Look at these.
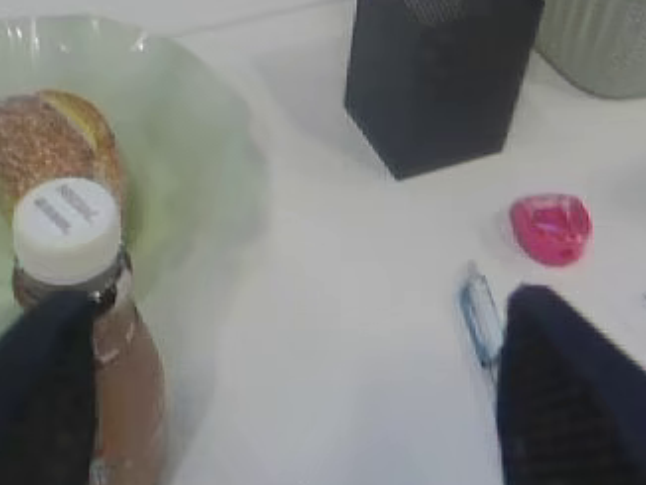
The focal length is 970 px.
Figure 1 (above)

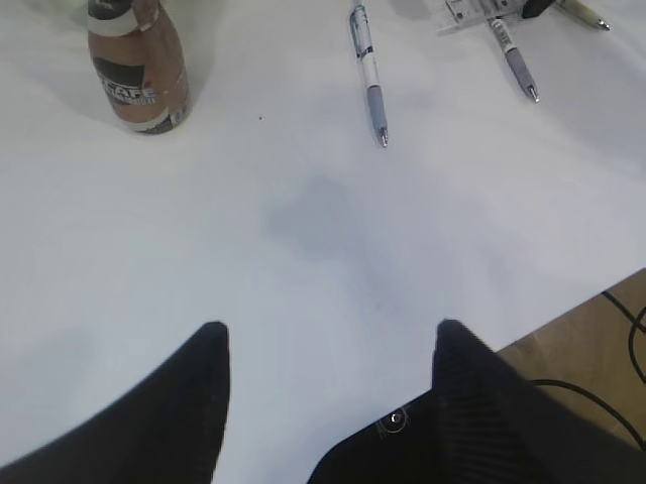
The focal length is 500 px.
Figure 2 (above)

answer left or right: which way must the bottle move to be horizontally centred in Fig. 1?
right
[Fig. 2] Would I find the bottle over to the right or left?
left
